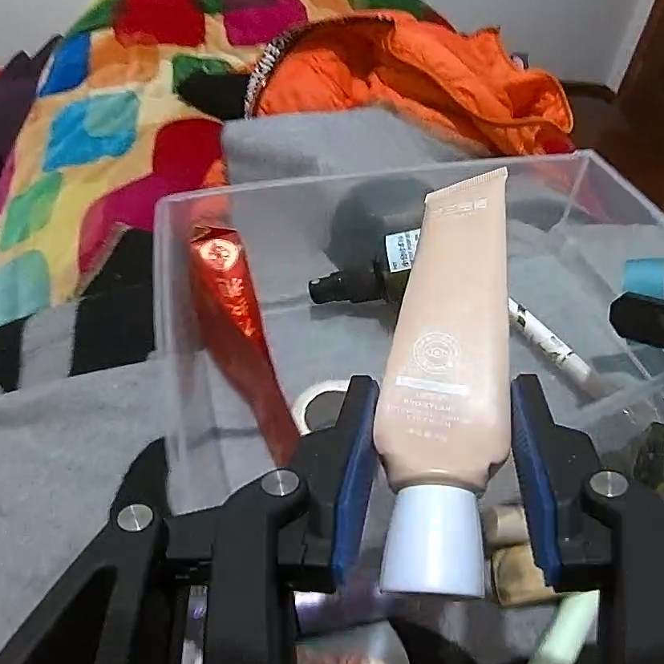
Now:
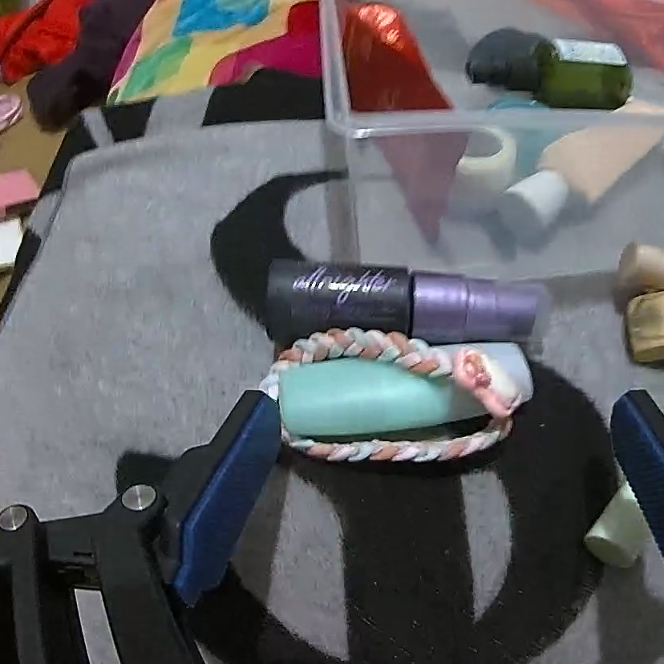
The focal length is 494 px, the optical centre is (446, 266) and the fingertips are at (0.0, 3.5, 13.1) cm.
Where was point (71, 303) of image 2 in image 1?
[6, 585]
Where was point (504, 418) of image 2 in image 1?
out of view
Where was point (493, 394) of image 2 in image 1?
out of view
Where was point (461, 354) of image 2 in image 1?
[344, 661]
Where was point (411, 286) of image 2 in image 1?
[290, 597]
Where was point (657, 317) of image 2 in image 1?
[518, 572]
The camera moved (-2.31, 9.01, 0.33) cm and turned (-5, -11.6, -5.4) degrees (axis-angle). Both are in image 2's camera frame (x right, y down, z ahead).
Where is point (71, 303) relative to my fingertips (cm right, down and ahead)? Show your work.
Same point in image 1: (6, 585)
Lens distortion: too large to triangulate
Depth by eye ≈ 15.0 cm
Right of the camera ≈ -14.5 cm
Down from the camera ≈ 1.4 cm
From the fingertips = (right, down, depth) - fingertips = (-14.5, 1.4, 15.0) - (0.0, 3.5, 13.1) = (-14.5, -2.1, 1.9) cm
Between the fingers? no
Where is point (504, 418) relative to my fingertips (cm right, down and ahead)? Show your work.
Same point in image 1: out of view, so can't triangulate
Depth by eye ≈ 12.6 cm
Right of the camera = (x - centre x) × depth / focal length = (504 - 446) × 12.6 / 494 = 1.5 cm
Down from the camera = (y - centre y) × depth / focal length = (418 - 266) × 12.6 / 494 = 3.9 cm
From the fingertips = (right, down, depth) - fingertips = (1.5, 3.9, 12.6) - (0.0, 3.5, 13.1) = (1.5, 0.4, -0.5) cm
Between the fingers? yes
